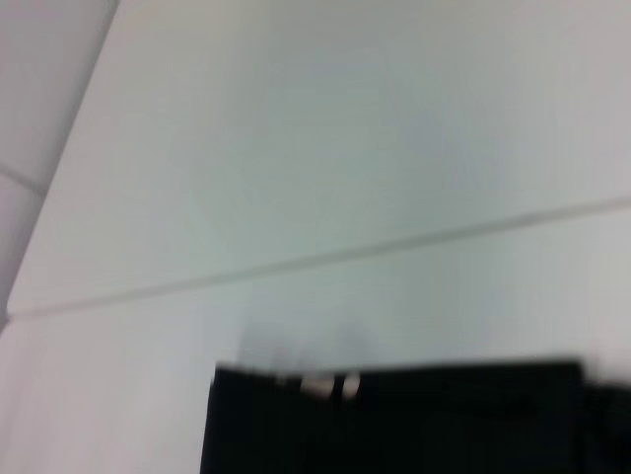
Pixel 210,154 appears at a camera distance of 26 in.
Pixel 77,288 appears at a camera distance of 28 in.
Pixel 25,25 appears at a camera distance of 36 in.
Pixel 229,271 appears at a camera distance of 22 in.
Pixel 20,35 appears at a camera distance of 36 in.
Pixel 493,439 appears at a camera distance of 13 in.
